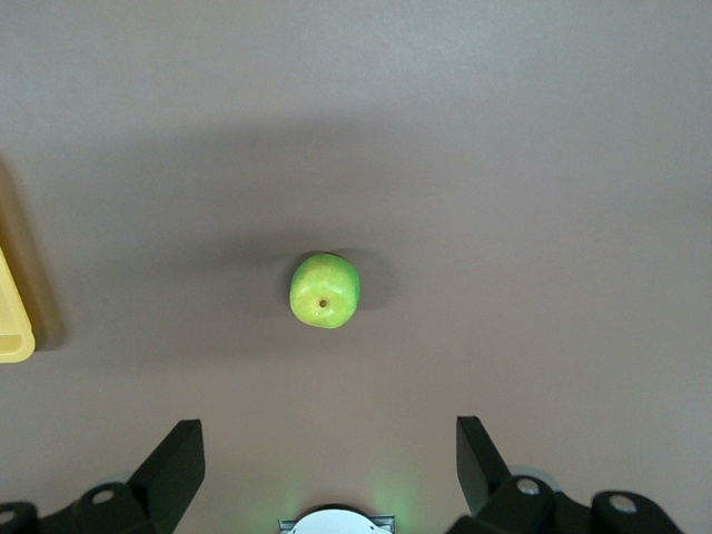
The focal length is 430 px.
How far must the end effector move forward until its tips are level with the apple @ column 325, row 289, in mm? 294 millimeters forward.
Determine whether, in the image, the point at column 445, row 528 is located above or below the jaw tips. The point at column 445, row 528 appears below the jaw tips in the image.
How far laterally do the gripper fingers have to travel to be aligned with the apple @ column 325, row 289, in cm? Something like 2.1 centimeters left.
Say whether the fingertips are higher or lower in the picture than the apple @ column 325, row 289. In the picture, the fingertips appear lower than the apple @ column 325, row 289.
